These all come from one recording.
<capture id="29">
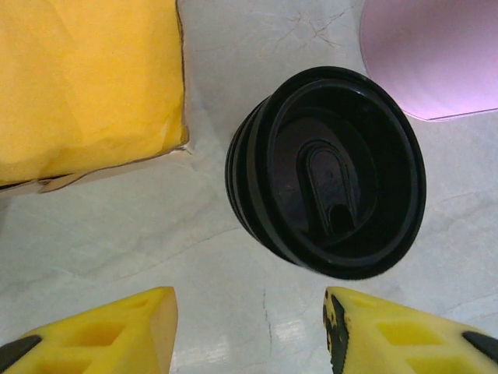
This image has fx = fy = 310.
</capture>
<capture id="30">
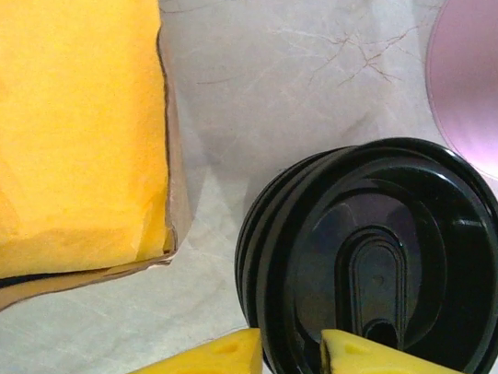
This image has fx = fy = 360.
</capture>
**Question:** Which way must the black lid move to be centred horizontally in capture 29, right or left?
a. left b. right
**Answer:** a

